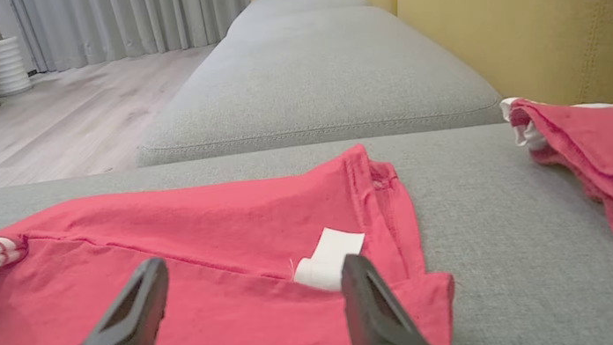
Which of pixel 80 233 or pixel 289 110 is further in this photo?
pixel 289 110

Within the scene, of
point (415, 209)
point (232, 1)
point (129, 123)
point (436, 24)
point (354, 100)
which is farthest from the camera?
point (232, 1)

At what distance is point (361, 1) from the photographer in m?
1.721

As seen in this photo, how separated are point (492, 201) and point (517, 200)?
16 millimetres

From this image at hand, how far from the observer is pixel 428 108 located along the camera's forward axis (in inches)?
24.08

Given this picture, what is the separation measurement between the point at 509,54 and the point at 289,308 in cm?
61.1

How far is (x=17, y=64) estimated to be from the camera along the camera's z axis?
2.984 metres

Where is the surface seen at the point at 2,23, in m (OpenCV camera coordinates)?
(-2.376, -1.187, 3.271)

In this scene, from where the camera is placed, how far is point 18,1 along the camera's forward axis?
3.471 meters

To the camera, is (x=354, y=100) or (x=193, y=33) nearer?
(x=354, y=100)

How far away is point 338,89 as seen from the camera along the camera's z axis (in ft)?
2.182

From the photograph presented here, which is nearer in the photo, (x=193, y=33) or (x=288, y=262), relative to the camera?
(x=288, y=262)

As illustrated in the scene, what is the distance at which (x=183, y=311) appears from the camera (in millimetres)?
207

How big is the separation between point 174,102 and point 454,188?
22.17 inches

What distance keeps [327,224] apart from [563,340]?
5.21 inches

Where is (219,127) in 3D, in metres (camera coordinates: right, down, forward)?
(-0.125, -0.065, 0.626)

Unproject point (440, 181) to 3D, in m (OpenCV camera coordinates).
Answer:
(0.097, 0.008, 0.333)

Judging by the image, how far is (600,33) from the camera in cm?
53.9

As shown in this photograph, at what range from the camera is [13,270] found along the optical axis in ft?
0.783

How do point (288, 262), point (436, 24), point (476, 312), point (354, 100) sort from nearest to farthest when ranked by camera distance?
point (476, 312) < point (288, 262) < point (354, 100) < point (436, 24)

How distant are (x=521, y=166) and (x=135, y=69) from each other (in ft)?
10.566

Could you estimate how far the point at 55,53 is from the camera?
3.643 metres

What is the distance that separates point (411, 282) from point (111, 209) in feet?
0.637
